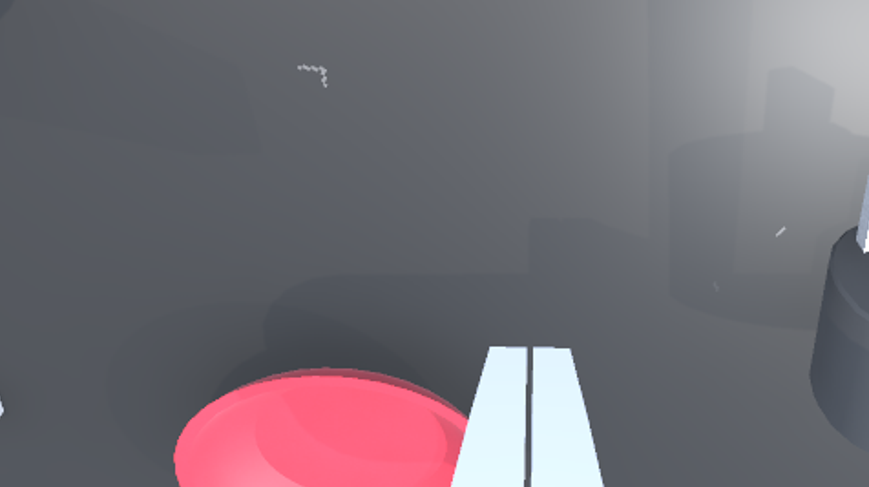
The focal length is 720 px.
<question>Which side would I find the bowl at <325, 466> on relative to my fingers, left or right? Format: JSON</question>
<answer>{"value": "left"}</answer>
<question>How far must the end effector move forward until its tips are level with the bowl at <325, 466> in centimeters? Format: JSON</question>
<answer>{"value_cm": 3.7}</answer>
